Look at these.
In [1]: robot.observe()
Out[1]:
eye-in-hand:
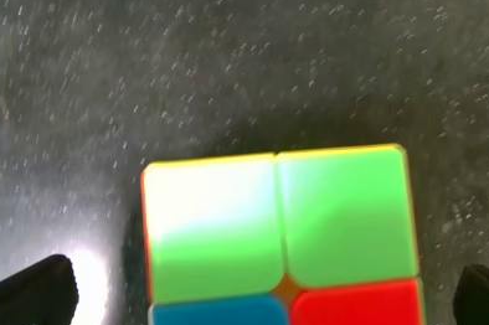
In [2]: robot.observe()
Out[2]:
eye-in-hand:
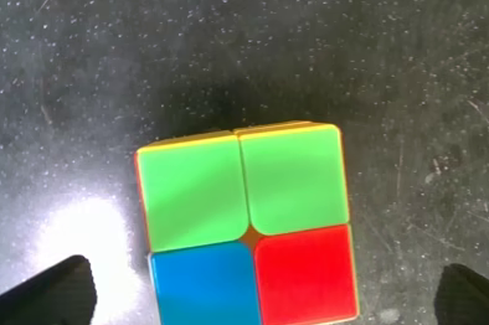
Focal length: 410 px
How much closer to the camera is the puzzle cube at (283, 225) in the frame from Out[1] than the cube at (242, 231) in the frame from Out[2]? 0.024 metres.
